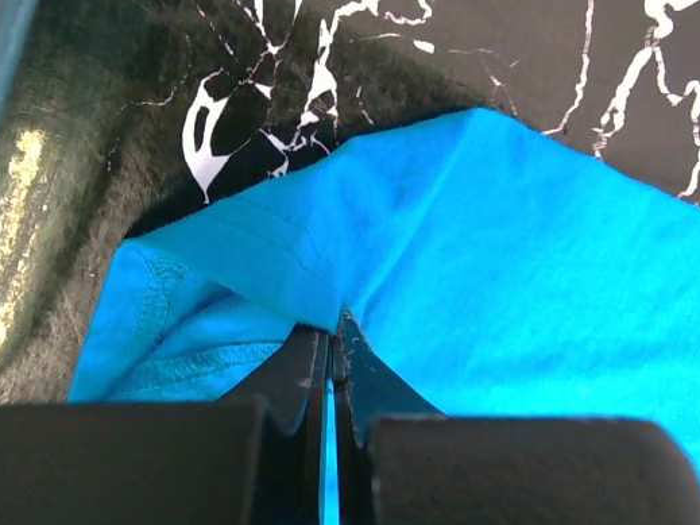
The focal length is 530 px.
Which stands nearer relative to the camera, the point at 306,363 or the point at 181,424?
the point at 181,424

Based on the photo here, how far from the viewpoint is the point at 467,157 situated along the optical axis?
15.7cm

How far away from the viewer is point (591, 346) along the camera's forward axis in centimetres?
19.9

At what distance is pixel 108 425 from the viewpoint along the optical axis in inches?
1.32

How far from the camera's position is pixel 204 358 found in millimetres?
146

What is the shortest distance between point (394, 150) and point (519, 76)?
0.150 feet

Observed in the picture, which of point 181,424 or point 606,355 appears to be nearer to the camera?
point 181,424

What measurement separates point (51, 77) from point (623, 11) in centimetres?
16.2

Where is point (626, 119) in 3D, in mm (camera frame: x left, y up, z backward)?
(-92, 47, -174)

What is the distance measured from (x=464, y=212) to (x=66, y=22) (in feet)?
0.385

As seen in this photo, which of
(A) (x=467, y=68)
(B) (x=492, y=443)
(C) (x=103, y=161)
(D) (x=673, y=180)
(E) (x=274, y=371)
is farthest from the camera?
(D) (x=673, y=180)

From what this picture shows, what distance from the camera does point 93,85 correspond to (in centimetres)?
12.2

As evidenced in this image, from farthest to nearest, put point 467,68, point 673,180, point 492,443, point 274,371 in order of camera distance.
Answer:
point 673,180 → point 467,68 → point 274,371 → point 492,443

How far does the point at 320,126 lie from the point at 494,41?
5.7cm

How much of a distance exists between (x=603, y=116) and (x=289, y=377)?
0.139m

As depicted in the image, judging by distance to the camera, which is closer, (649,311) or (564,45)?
(564,45)

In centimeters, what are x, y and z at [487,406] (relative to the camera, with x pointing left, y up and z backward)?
(-5.0, -5.2, -19.2)

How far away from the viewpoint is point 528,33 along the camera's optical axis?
0.500 feet

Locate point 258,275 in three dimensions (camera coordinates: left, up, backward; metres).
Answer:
(0.024, -0.004, -0.140)

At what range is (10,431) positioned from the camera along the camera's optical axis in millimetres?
33

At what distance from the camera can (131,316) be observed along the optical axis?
0.466ft

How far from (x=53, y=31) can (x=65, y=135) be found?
23 mm

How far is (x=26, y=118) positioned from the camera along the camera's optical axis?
120mm
